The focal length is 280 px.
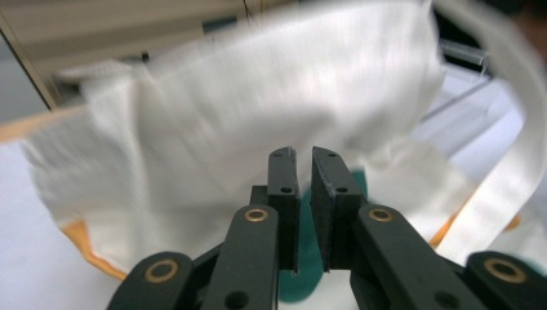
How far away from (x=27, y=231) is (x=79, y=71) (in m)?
1.77

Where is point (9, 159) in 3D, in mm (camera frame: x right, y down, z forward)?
(-334, 5, 351)

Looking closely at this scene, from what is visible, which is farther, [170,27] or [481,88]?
[170,27]

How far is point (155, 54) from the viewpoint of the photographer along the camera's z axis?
210.5 centimetres

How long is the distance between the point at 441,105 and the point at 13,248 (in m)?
0.57

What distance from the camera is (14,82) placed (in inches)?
44.32

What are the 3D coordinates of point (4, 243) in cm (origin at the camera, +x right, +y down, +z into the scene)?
(-25.3, 8.3, 26.1)

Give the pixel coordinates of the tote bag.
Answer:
[226, 129]

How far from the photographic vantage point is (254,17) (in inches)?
64.13

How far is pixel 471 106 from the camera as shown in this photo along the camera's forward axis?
44.4 centimetres

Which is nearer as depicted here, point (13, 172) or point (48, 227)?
point (48, 227)

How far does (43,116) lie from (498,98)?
29.76 inches

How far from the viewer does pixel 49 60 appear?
3.876 ft

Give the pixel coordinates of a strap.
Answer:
(510, 169)

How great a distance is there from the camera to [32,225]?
0.28 meters

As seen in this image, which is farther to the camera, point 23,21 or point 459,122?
point 23,21

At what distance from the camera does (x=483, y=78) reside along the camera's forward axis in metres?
0.52

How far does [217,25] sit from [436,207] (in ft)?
5.14

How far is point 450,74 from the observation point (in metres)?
0.54
